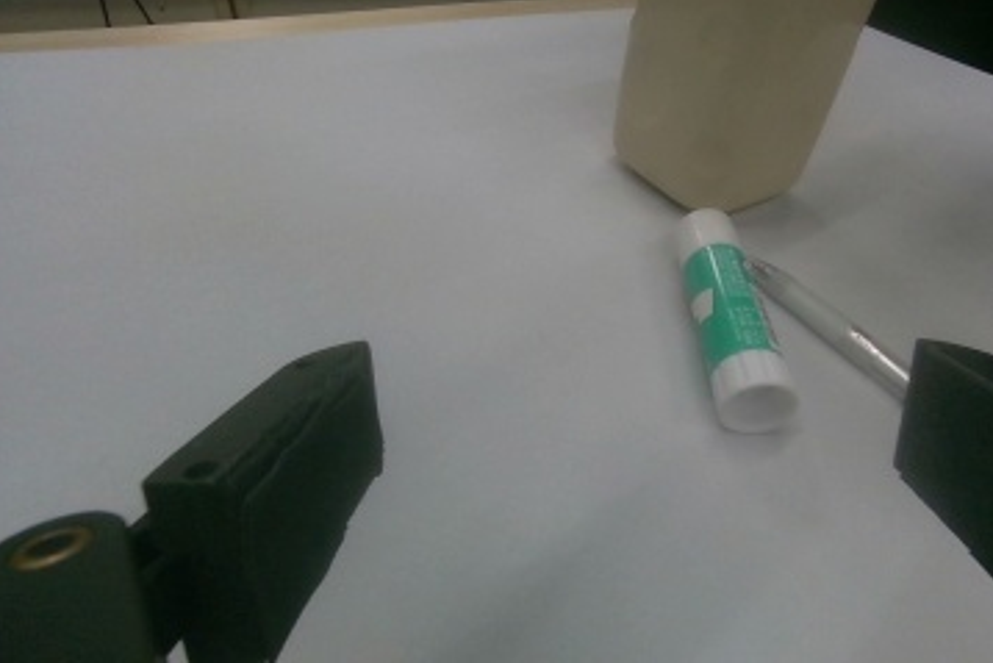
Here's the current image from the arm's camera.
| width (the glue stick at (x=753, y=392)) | 22 mm |
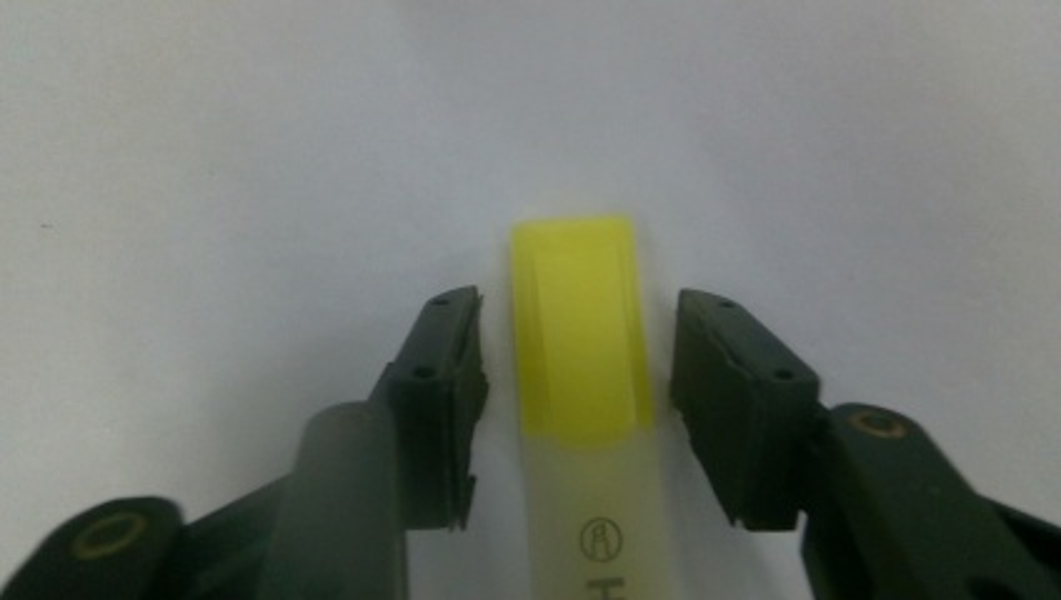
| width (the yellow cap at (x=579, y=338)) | 23 mm |
